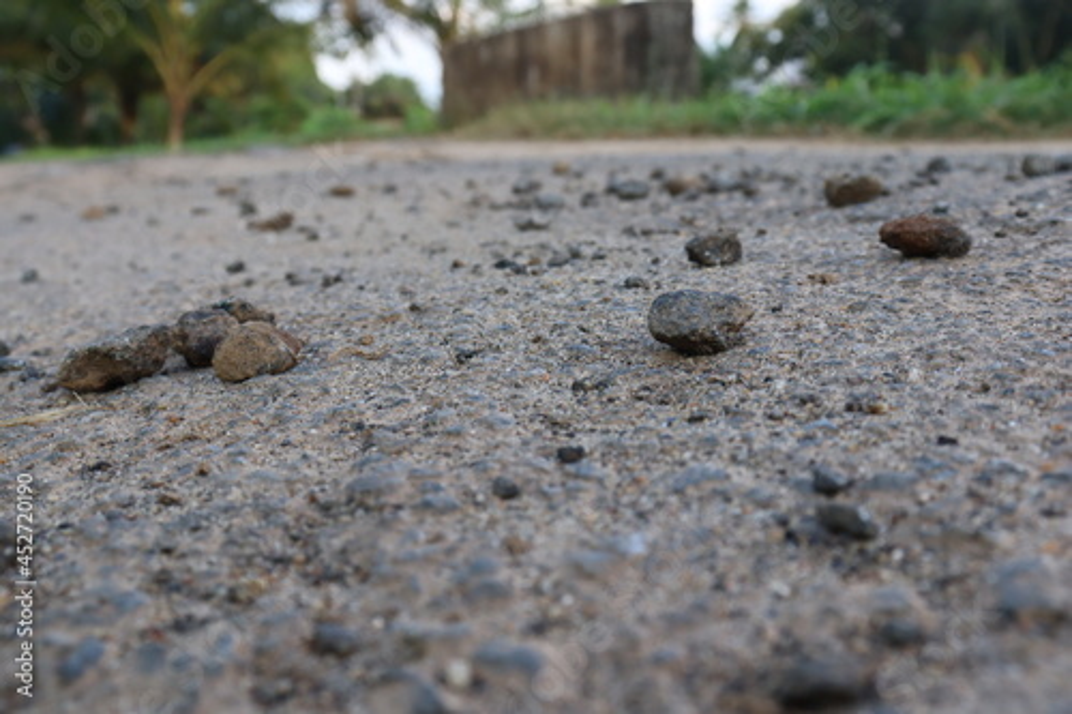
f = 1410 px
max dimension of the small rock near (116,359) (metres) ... 0.037
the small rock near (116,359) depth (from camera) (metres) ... 0.424
